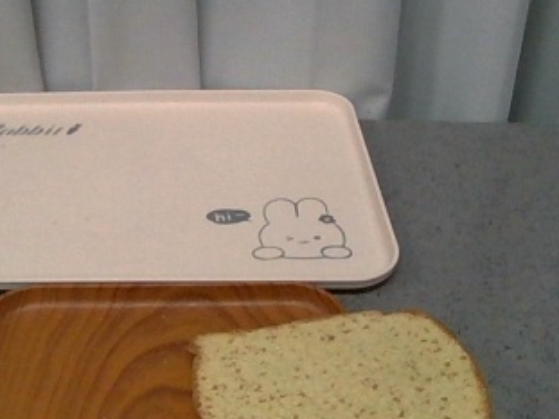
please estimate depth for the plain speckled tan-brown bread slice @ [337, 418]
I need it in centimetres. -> 35.8 cm
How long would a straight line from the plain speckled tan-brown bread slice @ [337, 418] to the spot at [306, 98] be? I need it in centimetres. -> 37.1 cm
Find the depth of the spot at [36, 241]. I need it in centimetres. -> 49.9 cm
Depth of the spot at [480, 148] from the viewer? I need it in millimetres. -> 630 mm
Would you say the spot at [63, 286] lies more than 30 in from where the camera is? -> no
